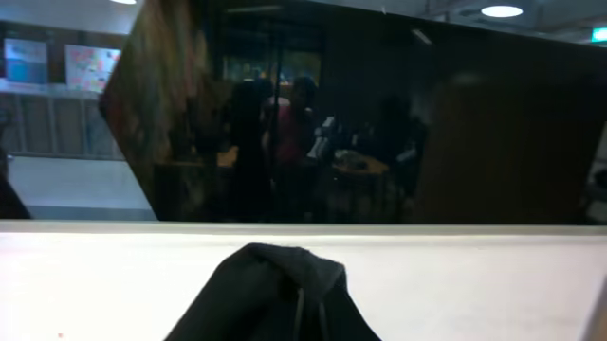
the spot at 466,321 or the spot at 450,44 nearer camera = spot at 450,44
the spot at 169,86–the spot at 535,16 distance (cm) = 78
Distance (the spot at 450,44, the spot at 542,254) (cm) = 56
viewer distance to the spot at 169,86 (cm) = 57
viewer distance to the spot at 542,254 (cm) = 75
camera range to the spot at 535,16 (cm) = 66
